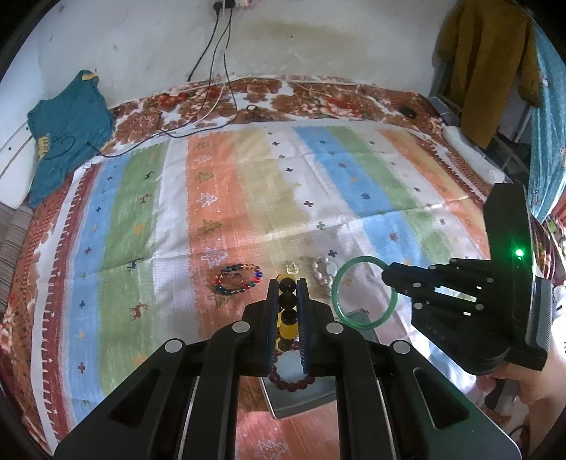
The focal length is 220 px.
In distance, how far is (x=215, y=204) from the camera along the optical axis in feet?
1.323

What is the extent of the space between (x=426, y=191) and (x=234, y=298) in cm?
56.6

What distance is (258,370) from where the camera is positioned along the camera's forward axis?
64 millimetres

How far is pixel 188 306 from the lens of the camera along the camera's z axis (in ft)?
0.913

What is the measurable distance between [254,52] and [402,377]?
102.9 centimetres

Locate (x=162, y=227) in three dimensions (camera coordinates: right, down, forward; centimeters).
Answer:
(-22.9, -1.1, 35.5)

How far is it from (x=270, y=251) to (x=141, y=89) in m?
0.928

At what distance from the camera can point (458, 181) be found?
1.983 feet

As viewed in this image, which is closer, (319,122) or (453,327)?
(453,327)

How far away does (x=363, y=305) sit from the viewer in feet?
1.013

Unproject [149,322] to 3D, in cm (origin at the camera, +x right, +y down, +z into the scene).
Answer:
(-20.1, 13.0, 25.1)

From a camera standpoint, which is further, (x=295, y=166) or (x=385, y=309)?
(x=295, y=166)

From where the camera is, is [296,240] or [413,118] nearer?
[296,240]

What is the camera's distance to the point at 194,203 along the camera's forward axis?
1.308 feet

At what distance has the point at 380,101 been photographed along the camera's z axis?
2.727ft

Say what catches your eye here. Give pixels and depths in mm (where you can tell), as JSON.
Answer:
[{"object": "striped blanket", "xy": [247, 184], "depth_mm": 445}, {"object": "multicoloured bead bracelet", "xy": [237, 279]}, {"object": "dark red bead bracelet", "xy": [291, 377]}, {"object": "teal garment", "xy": [65, 130]}, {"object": "metal tray", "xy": [304, 398], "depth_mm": 220}]

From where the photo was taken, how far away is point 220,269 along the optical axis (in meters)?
0.325

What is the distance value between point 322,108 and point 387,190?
0.471 metres
